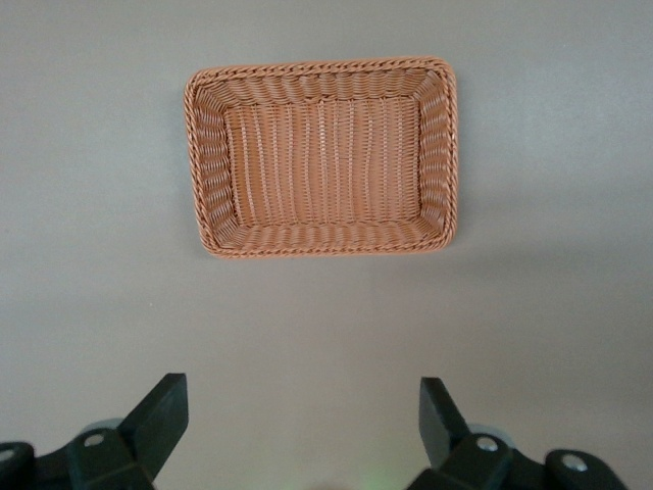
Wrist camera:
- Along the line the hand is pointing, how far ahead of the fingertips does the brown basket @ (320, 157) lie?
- Close to 16.2 in.
